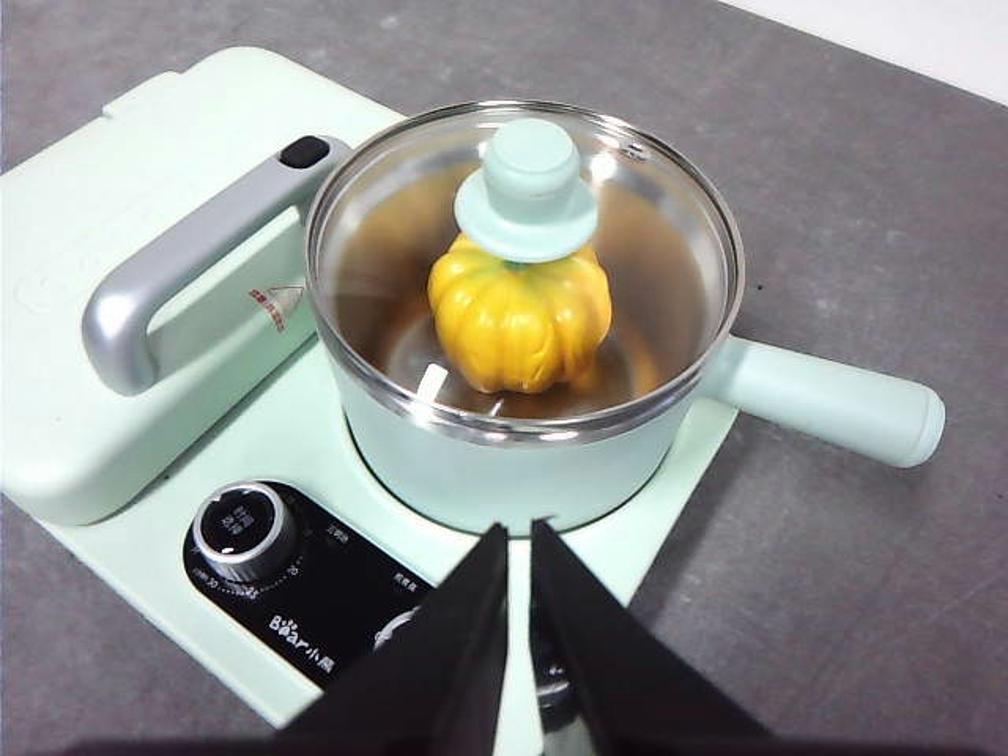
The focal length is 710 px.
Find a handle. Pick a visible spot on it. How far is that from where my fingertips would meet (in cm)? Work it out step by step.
Where the fingertips would meet: pixel (522, 546), depth ≈ 12.3 cm
Handle: pixel (123, 303), depth ≈ 25.9 cm
Ahead = object depth - fingertip depth = 25.9 - 12.3 = 13.6 cm
Right of the fingertips ≈ -14.3 cm
Down from the fingertips ≈ -5.6 cm
Straight-line distance = √(ahead² + right² + down²) = √(13.6² + (-14.3)² + (-5.6)²) = 20.5 cm
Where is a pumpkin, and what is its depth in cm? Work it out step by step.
Position in the image: (523, 326)
Edges: (434, 311), (610, 318)
Size in pixels = √((610 - 434)² + (318 - 311)²) = 176 px
Physical size ≈ 7.6 cm
Depth = focal length · physical size / size in pixels = 710 · 7.6 / 176 = 30.7 cm
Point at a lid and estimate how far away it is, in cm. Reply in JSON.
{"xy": [421, 185], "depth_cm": 29.8}
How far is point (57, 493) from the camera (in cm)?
26.2
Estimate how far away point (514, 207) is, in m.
0.233
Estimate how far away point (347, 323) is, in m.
0.268
